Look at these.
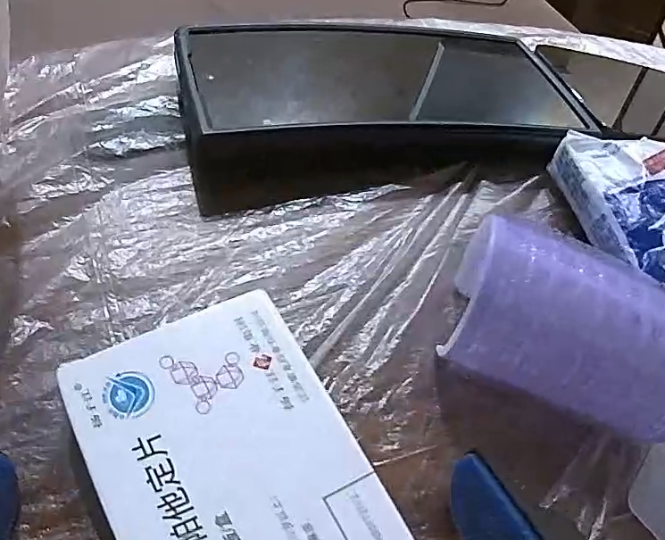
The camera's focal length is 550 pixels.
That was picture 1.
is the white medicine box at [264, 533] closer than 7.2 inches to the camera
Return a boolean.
True

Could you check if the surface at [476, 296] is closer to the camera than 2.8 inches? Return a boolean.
False

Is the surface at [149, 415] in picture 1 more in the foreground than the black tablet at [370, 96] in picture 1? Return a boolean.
True

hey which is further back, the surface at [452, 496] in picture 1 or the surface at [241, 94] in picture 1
surface at [241, 94] in picture 1

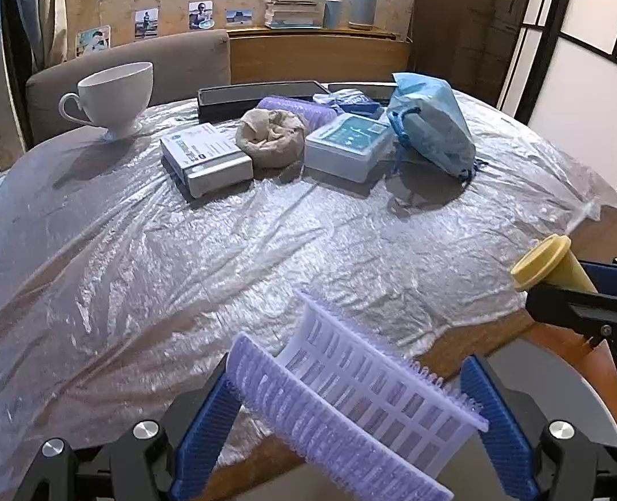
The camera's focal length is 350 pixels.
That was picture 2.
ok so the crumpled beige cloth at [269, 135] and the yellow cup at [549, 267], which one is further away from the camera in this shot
crumpled beige cloth

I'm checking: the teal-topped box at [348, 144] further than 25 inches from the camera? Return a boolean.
False

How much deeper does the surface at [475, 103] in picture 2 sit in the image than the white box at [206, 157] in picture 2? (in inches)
8.9

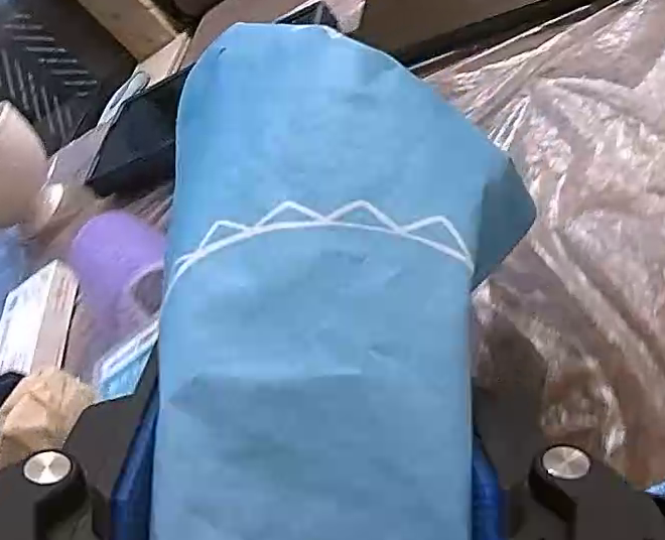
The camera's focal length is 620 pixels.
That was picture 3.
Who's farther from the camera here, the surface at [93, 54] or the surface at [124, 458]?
surface at [93, 54]

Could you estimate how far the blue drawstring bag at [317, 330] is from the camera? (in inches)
3.1

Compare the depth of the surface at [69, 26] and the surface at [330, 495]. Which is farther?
surface at [69, 26]

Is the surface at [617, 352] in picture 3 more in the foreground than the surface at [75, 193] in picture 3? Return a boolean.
True

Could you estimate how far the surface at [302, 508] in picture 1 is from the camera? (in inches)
3.8

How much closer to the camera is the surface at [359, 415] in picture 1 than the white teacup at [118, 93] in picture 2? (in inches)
6.2

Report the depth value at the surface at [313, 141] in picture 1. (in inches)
6.6

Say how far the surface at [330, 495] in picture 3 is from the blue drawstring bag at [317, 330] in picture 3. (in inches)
0.8

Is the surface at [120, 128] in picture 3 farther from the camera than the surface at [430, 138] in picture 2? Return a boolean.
True

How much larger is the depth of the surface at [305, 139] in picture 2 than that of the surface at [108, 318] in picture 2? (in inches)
4.3

